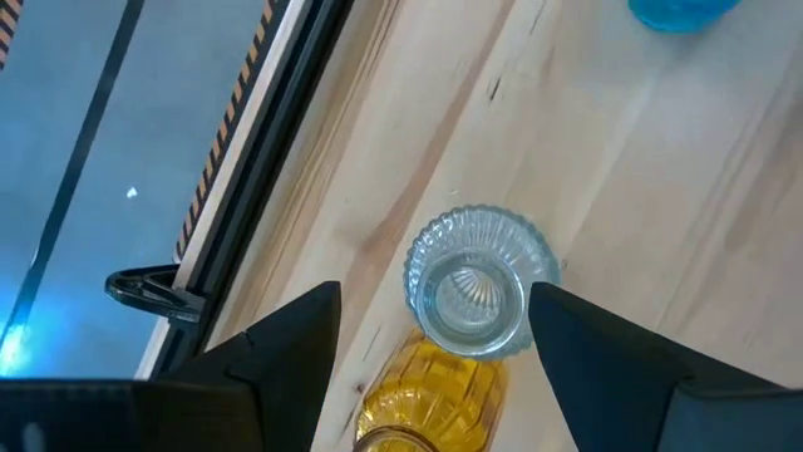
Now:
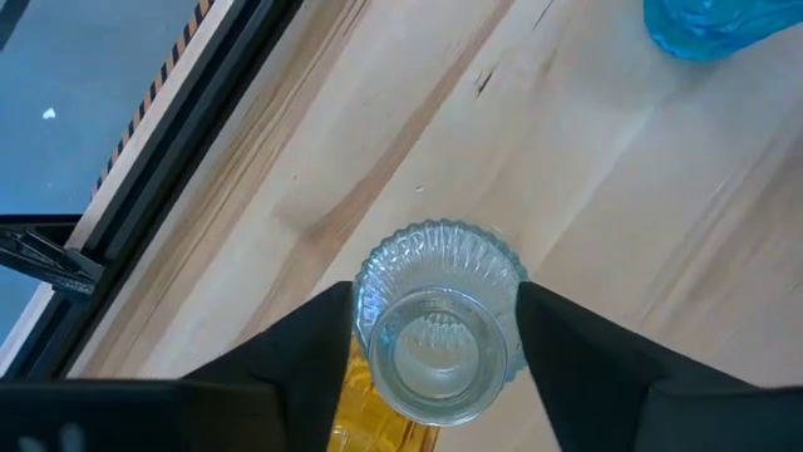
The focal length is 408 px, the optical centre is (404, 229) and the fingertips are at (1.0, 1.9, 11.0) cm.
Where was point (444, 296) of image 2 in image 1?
[473, 254]
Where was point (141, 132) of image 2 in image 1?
[219, 183]
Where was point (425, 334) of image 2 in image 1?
[460, 285]
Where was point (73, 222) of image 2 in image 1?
[175, 270]
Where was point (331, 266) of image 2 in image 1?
[387, 273]
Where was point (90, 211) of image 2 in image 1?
[187, 258]
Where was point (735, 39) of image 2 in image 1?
[713, 7]
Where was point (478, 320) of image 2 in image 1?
[503, 277]
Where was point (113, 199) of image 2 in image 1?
[203, 245]
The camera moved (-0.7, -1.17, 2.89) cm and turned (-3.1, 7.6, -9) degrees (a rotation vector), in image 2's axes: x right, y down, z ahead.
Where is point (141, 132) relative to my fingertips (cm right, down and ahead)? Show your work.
Same point in image 1: (219, 183)
Lens distortion: small, but the shift is too small to rely on once the turn is undone
Estimated depth ≈ 22.2 cm
Right of the camera ≈ -14.5 cm
Down from the camera ≈ -5.3 cm
Offset = (right, down, depth) − fingertips = (-14.5, -5.3, 22.2) − (1.0, 1.9, 11.0) = (-15.5, -7.2, 11.2) cm
Is that point where the fingertips would close? no
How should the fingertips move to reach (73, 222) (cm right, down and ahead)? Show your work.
Same point in image 1: (175, 270)
Lens distortion: small, but the shift is too small to rely on once the turn is undone
Estimated depth ≈ 23.4 cm
Right of the camera ≈ -19.3 cm
Down from the camera ≈ -0.4 cm
Offset = (right, down, depth) − fingertips = (-19.3, -0.4, 23.4) − (1.0, 1.9, 11.0) = (-20.3, -2.3, 12.4) cm
Is that point where the fingertips would close? no
